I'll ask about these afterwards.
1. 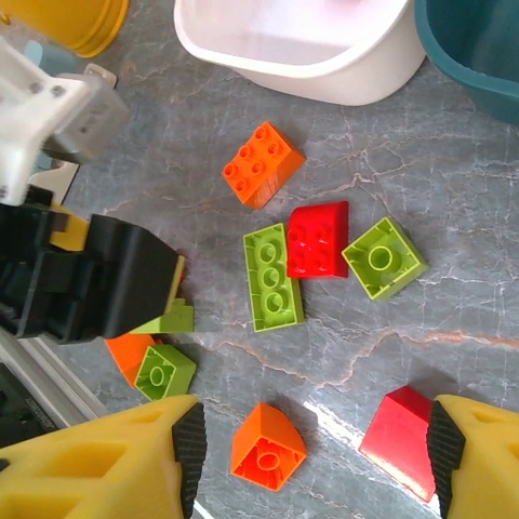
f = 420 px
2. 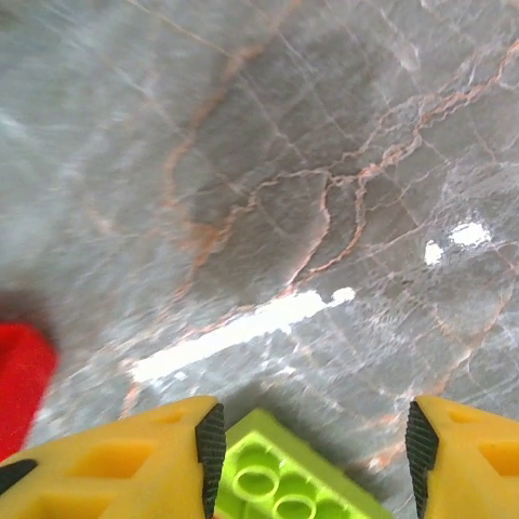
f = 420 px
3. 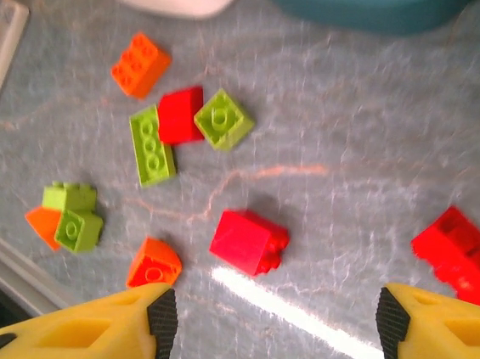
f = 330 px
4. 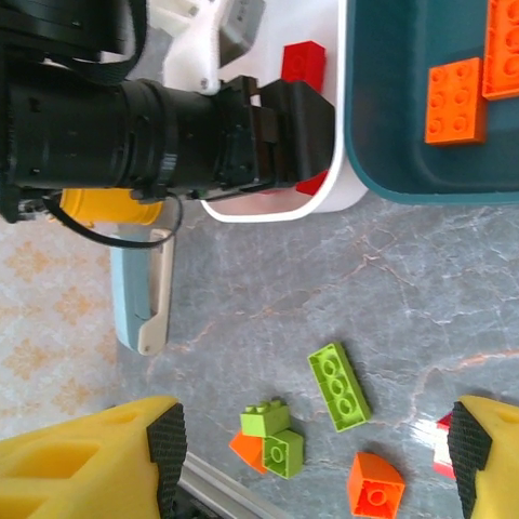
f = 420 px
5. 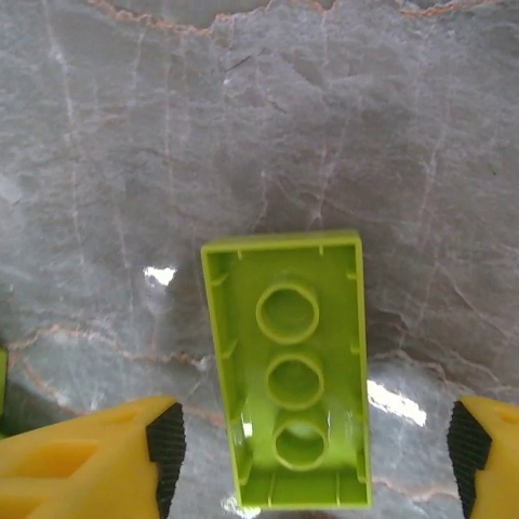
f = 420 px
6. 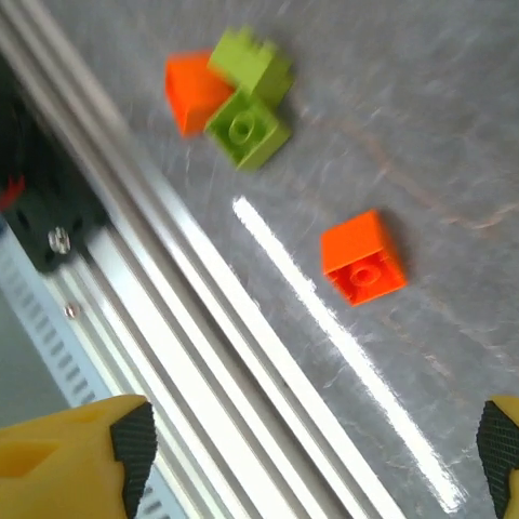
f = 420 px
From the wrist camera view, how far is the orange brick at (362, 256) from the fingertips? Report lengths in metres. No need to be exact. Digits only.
0.11
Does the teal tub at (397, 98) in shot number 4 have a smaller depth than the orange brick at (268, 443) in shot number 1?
no
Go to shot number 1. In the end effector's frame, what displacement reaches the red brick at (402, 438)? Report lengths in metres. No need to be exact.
right 0.04, down 0.09, forward 0.07
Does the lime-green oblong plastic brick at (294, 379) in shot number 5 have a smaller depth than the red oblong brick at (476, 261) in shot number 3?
yes
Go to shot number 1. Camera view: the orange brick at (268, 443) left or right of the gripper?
left
